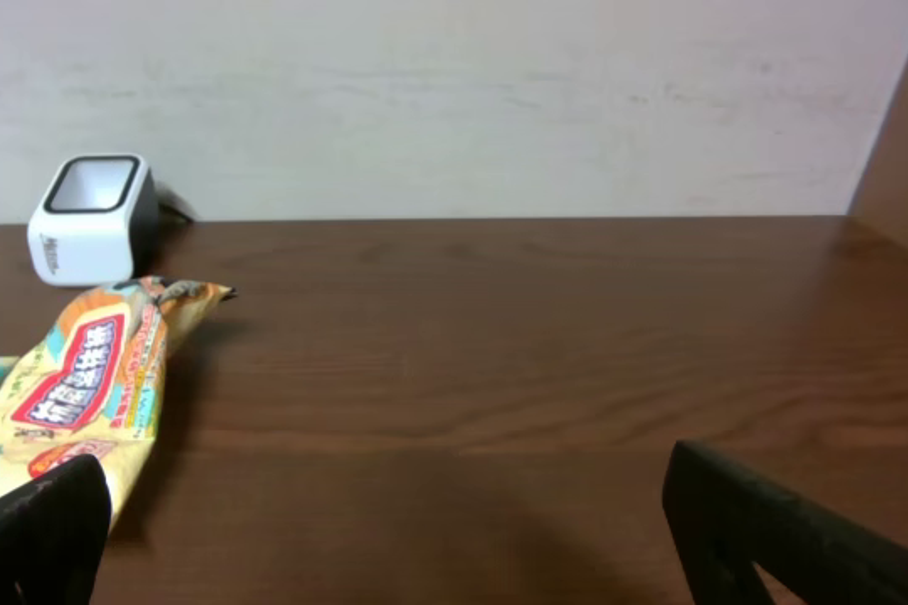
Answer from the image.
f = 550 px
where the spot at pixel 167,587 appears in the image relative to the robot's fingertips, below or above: below
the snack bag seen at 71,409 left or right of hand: left
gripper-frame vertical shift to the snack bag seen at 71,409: 10.9 cm down
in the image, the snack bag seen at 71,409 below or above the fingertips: above
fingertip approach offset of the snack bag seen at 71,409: 17.6 cm
